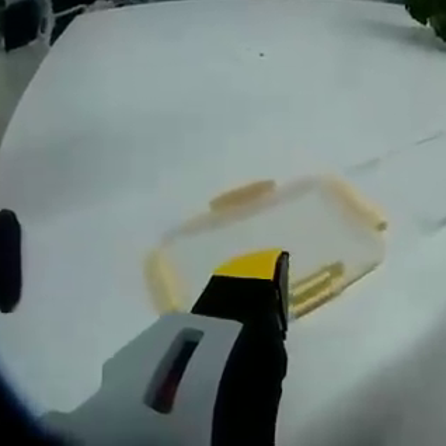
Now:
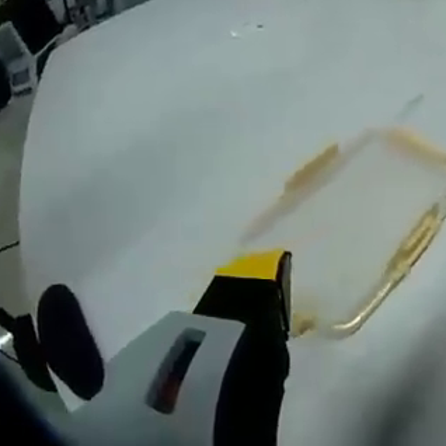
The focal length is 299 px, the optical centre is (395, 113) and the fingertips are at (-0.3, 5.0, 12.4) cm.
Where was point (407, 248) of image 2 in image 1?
[294, 295]
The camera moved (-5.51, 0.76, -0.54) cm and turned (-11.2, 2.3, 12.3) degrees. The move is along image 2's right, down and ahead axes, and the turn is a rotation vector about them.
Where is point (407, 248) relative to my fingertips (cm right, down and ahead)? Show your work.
In image 1: (294, 295)
Lens distortion: too large to triangulate
Estimated depth ≈ 17.8 cm
Right of the camera ≈ 0.8 cm
Down from the camera ≈ 8.7 cm
Offset = (right, down, depth) − fingertips = (0.8, 8.7, 17.8) − (-0.3, 5.0, 12.4) = (1.1, 3.7, 5.4) cm
Is that point where the fingertips would close? no
